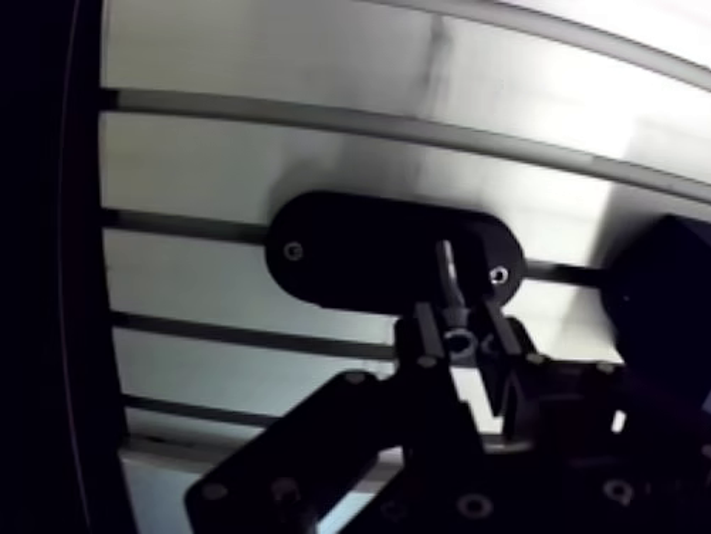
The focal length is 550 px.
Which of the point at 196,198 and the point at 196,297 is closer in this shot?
the point at 196,198

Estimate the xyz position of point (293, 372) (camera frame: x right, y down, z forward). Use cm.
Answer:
(-2.9, 4.9, 24.7)

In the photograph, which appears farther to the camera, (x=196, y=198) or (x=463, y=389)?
(x=463, y=389)

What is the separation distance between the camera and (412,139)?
8.03 inches

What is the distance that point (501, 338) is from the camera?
150mm

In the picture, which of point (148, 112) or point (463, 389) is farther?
point (463, 389)

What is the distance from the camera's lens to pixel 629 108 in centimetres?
19.3

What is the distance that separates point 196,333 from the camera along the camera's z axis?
9.45 inches

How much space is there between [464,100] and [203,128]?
0.320 ft

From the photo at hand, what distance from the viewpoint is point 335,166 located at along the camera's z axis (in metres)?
0.204

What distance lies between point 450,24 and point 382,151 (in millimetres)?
54

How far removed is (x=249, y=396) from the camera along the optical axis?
9.97 inches

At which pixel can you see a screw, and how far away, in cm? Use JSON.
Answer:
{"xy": [293, 252], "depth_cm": 21.0}

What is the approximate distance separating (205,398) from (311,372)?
0.055 m

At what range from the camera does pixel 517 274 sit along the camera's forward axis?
0.710 feet

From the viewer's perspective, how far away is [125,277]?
8.74 inches

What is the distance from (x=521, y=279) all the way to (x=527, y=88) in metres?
0.077

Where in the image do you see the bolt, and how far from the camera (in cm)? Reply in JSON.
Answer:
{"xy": [447, 270], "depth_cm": 19.3}

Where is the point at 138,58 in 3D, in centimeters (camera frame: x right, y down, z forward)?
(-8.1, -7.7, 18.0)
